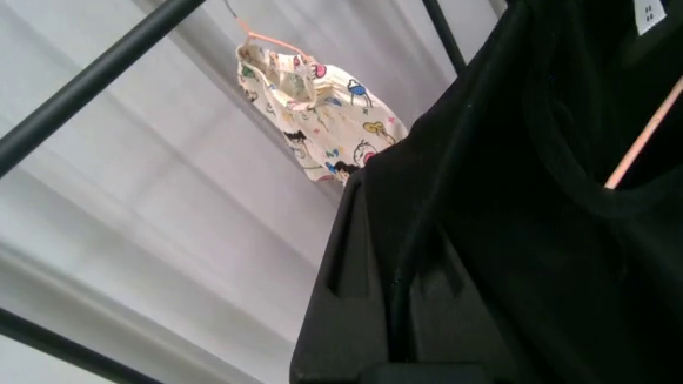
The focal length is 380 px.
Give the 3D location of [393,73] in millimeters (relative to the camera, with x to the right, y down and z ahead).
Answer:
(158, -363, 1161)

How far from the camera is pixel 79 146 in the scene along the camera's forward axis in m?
0.753

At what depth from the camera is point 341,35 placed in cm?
103.5

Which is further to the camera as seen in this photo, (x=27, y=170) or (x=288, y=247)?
(x=288, y=247)

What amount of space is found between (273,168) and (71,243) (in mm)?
462

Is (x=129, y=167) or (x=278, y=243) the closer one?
(x=129, y=167)

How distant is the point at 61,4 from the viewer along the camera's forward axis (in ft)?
2.314

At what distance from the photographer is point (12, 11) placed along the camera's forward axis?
67.1 centimetres

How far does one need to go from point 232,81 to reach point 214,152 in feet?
0.549

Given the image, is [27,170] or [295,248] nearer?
[27,170]

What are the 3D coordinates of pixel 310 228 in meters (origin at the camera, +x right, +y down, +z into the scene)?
(-0.086, 0.103, 1.092)

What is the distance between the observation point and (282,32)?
3.074 ft

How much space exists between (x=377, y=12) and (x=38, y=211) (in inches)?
37.38

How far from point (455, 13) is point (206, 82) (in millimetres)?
863

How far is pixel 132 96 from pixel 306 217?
517mm

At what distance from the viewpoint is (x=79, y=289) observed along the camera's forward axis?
824mm

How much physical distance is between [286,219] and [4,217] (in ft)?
1.907

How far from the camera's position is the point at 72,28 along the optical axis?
72.0 centimetres

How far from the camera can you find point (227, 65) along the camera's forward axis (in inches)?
34.26

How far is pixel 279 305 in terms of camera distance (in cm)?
109.6

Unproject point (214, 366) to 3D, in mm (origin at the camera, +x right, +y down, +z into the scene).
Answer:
(-349, 483, 1056)
